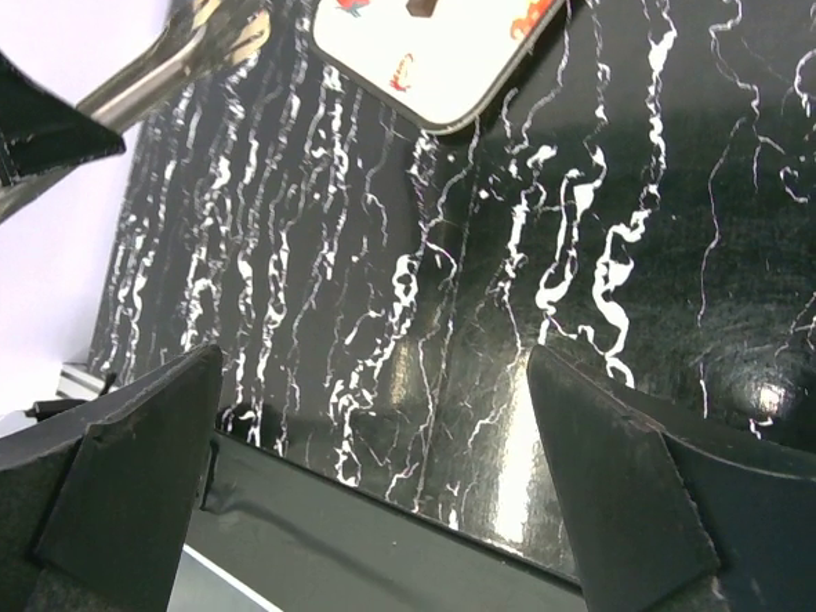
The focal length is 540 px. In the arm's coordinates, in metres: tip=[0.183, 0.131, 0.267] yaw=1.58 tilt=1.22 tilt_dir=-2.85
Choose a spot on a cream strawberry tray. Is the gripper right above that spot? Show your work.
Cream strawberry tray: at (431, 25)
Where the gripper would land: (620, 395)
Gap right in the image ~ -0.124 m
Gap up in the image ~ 0.336 m
Image right, in the arm's axes = (cos(yaw), sin(yaw)) = (cos(1.58), sin(1.58)) = (-0.009, 1.000)
Image up, in the arm's axes = (-sin(yaw), cos(yaw)) = (-1.000, -0.009)
Move = gap right * image right + gap up * image up = -0.124 * (-0.009, 1.000) + 0.336 * (-1.000, -0.009) = (-0.335, -0.127) m
Target = tip + move = (0.183, 0.131) + (-0.335, -0.127) = (-0.152, 0.004) m
Distance to move = sqrt((-0.335)**2 + (-0.127)**2) = 0.358 m
Lined up (within 0.02 m)? 0.358 >= 0.02, so no
